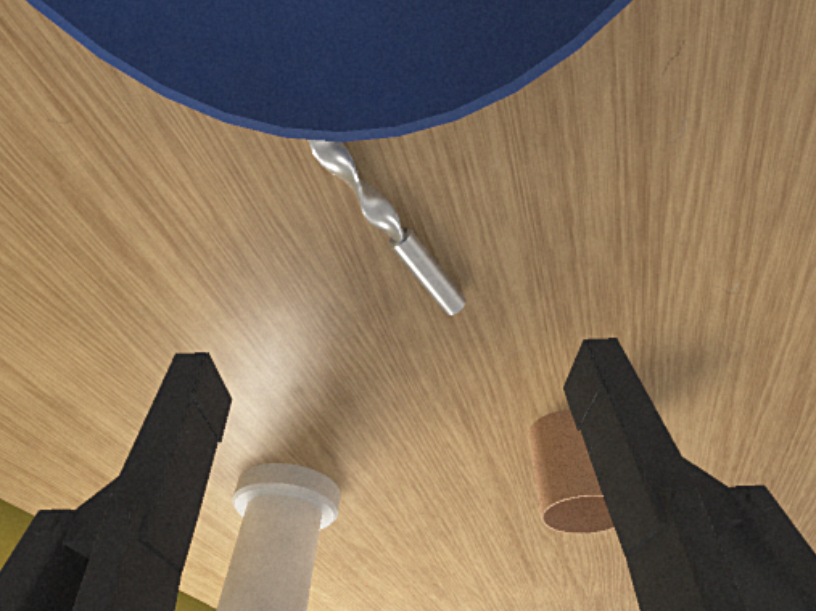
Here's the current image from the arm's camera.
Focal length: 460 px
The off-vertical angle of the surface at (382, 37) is 44°.
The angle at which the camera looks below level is 49°.
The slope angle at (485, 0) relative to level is 49°.
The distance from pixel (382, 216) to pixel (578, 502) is 23.7 cm.
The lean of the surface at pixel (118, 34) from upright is 16°.
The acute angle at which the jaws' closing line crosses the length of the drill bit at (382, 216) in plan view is 56°.
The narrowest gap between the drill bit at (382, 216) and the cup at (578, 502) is 12.1 cm.
